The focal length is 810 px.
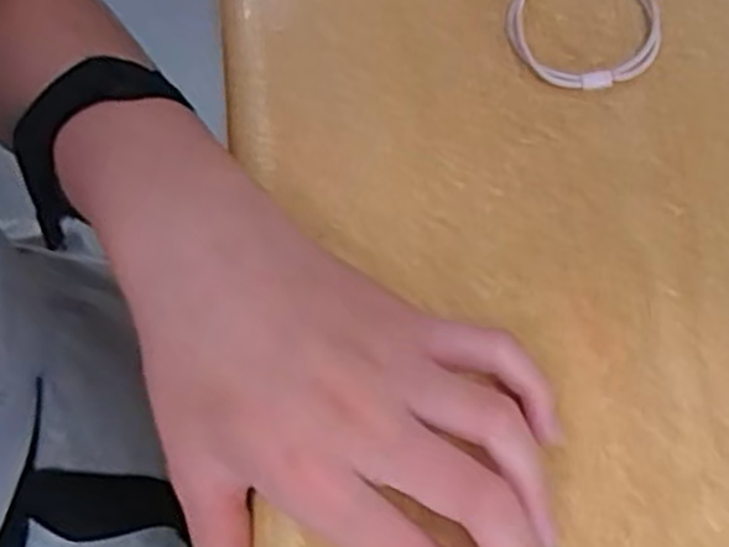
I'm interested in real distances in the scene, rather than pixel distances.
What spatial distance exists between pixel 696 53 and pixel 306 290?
161mm

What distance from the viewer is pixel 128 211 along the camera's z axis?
262mm

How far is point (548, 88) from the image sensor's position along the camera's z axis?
281 mm

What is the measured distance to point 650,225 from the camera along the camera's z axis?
0.263m

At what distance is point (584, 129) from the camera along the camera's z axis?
275 millimetres

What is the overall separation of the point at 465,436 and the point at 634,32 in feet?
0.515

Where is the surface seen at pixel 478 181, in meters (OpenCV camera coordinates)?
(0.040, -0.032, 0.279)

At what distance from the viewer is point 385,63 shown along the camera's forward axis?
0.971 feet

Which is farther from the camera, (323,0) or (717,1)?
(323,0)

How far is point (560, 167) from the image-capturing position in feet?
0.902

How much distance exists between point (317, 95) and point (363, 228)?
0.179ft

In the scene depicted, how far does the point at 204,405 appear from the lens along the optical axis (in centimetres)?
24.9

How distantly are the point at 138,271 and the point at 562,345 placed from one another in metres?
0.131

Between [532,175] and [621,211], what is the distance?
0.034m

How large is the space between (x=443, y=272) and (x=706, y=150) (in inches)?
3.99

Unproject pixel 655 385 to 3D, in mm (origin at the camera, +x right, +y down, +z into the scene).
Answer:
(93, 36, 249)

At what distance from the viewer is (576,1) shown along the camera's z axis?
289mm

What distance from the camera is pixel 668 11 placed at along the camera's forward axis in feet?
0.899

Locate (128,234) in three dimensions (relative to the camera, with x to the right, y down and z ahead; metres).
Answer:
(-0.068, -0.013, 0.259)
